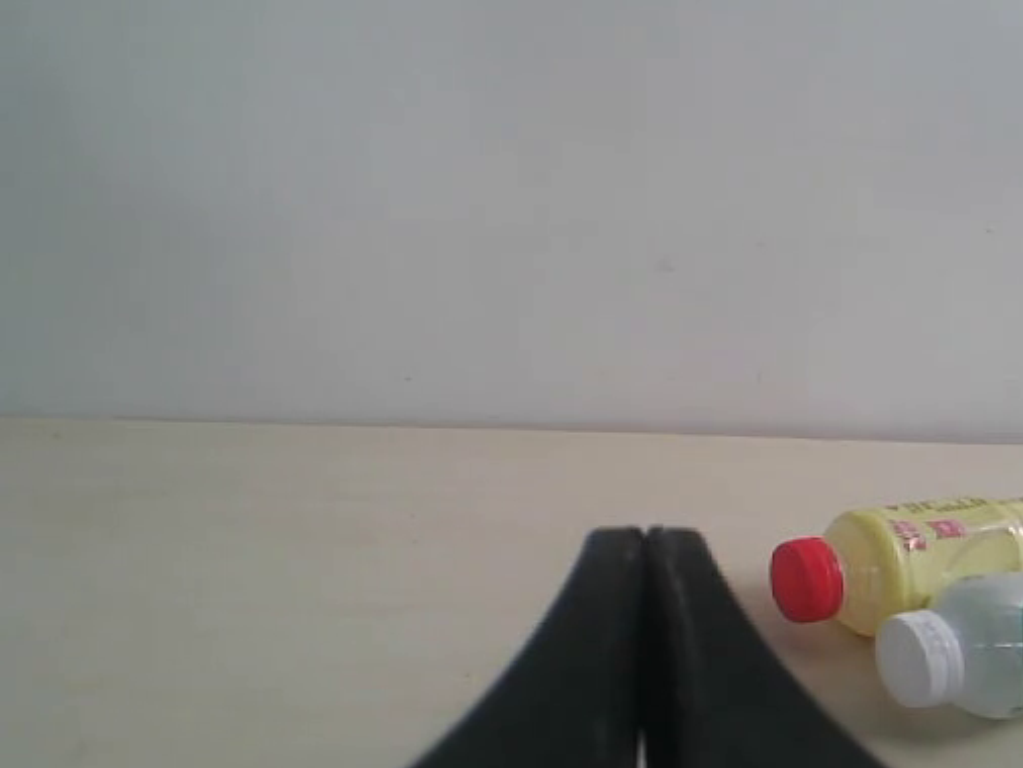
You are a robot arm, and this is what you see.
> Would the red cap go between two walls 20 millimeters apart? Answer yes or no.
No.
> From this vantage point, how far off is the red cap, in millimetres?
491 millimeters.
